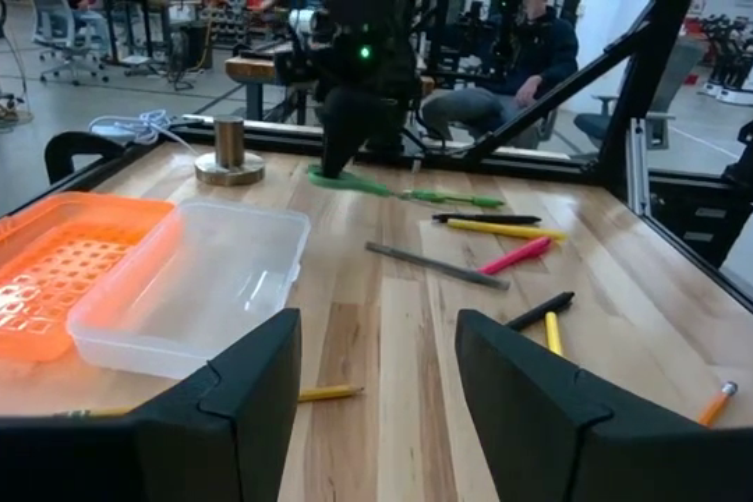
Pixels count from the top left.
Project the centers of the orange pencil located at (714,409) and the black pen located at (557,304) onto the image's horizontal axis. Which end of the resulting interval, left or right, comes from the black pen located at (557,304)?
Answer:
Left.
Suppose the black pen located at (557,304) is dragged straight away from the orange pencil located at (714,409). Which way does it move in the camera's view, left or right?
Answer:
Left.
